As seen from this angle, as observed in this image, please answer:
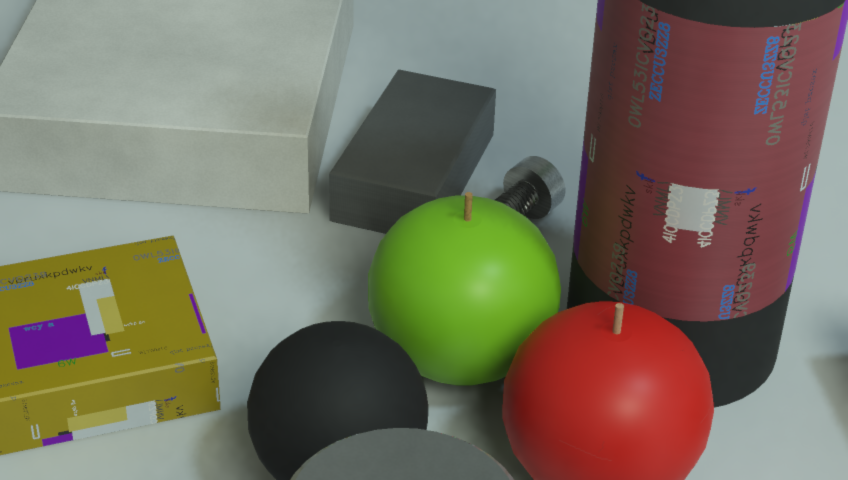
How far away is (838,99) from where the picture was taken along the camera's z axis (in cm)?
72.1

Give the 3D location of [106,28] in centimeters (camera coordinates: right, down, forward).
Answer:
(-13.1, -8.7, 68.1)

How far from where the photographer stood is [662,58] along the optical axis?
0.485 meters

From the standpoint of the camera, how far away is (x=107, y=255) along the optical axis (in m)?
0.582

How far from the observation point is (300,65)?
0.662 metres

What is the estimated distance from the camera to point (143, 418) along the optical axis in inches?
21.53

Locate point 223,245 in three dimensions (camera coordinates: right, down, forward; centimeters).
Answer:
(-7.6, 0.2, 62.8)

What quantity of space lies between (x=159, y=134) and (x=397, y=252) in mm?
132

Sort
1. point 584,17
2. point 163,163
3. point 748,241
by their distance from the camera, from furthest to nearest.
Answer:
point 584,17, point 163,163, point 748,241

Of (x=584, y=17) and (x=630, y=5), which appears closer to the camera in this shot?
(x=630, y=5)

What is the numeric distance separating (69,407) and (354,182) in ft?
0.486

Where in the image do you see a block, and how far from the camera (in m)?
(411,150), 0.638 m

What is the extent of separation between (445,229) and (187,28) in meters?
0.195

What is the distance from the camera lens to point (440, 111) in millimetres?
661

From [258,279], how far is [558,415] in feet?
0.532

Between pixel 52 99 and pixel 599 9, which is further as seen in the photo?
pixel 52 99

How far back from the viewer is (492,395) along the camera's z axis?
0.566 m

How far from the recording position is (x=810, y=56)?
0.484 m
